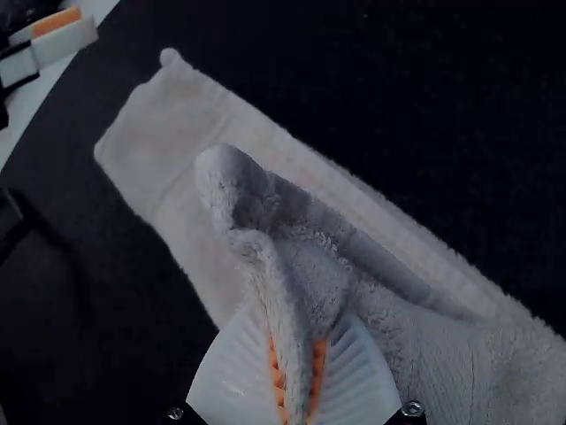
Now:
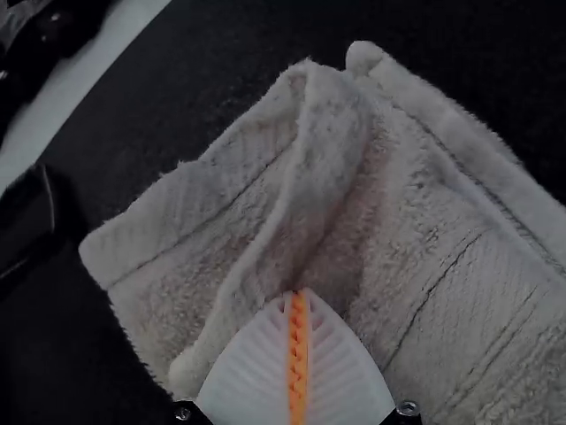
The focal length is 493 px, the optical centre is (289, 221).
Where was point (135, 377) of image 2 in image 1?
[91, 284]
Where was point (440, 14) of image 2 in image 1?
[233, 44]
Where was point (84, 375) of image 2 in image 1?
[58, 302]
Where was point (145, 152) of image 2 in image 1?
[76, 159]
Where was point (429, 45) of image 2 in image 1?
[226, 64]
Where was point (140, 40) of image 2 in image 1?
[57, 88]
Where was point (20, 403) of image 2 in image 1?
[11, 352]
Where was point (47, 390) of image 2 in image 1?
[32, 328]
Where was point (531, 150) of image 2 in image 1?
[272, 106]
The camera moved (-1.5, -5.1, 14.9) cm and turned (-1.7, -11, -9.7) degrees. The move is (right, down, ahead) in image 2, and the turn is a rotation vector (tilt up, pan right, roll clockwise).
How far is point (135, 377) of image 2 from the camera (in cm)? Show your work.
In image 1: (91, 284)
Lens distortion: too large to triangulate
Depth ≈ 19.1 cm
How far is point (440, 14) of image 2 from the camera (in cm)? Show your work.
In image 1: (233, 44)
Lens distortion: too large to triangulate
Depth ≈ 17.1 cm
